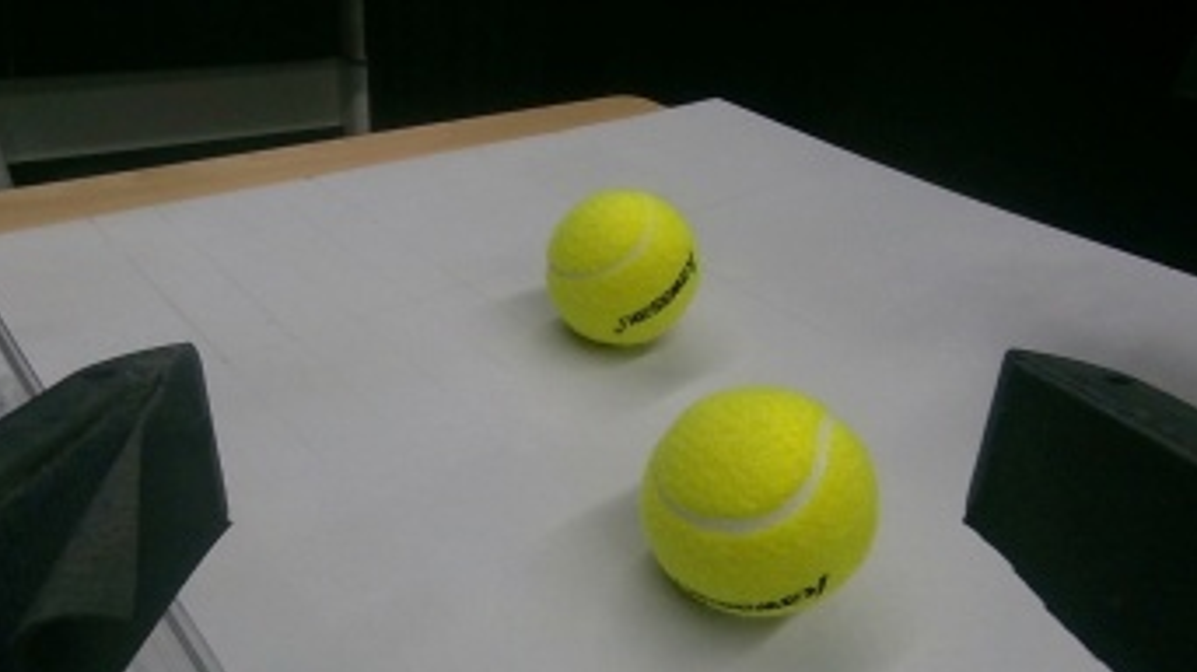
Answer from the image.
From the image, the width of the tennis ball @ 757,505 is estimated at 63 mm.
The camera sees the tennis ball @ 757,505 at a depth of 196 mm.
